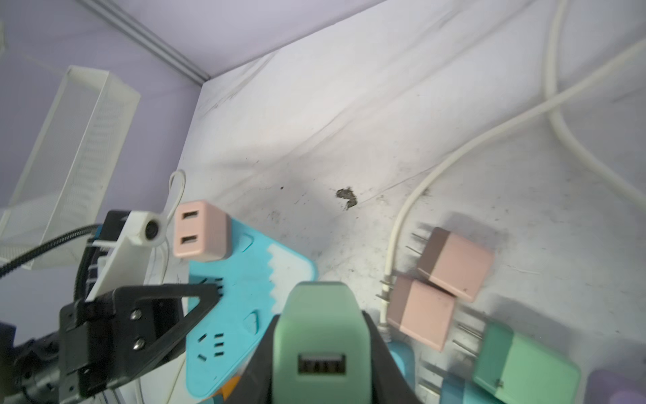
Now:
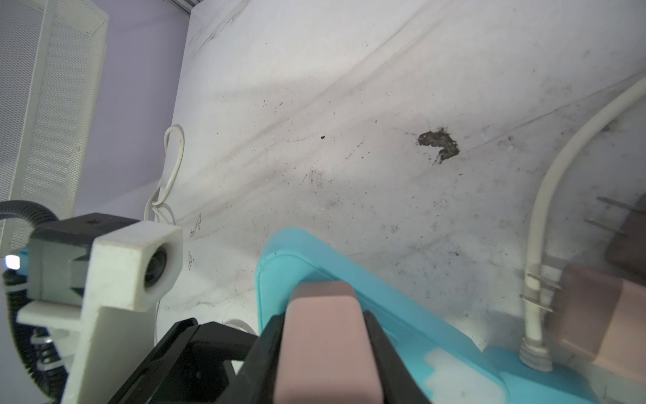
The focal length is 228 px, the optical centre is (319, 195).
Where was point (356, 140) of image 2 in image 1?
[301, 191]
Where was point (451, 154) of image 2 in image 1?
[353, 204]
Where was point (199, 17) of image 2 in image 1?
[208, 90]
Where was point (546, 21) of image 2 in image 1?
[400, 129]
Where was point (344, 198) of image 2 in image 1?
[291, 231]
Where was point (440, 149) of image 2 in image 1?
[347, 201]
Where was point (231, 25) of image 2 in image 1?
[230, 100]
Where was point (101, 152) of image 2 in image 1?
[117, 189]
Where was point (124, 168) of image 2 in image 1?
[133, 203]
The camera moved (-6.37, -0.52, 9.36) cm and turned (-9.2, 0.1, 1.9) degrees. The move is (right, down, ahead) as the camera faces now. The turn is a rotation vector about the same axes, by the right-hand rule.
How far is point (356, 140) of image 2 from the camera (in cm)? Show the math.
Same point in image 1: (301, 191)
Lens distortion: small
With the camera's turn undone = (301, 191) rotated by (9.2, -0.1, -1.9) degrees = (300, 155)
Shift in x = 300 - 356 = -56 px
Pixels from centre = 300 - 319 = -19 px
Depth = (focal length * move right - pixels from centre * move ahead) / shift = (228 * (-6.37) - (-19) * 9.36) / (-56) = (-1452.36 - (-177.84)) / (-56) = -1274.52 / (-56) = 22.8 cm
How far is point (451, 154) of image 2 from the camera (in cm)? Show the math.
Same point in image 1: (353, 204)
Lens distortion: small
With the camera's turn undone = (353, 204) rotated by (9.2, -0.1, -1.9) degrees = (352, 166)
Shift in x = 352 - 451 = -99 px
Pixels from centre = 352 - 319 = 33 px
Depth = (focal length * move right - pixels from centre * move ahead) / shift = (228 * (-6.37) - 33 * 9.36) / (-99) = (-1452.36 - 308.88) / (-99) = -1761.24 / (-99) = 17.8 cm
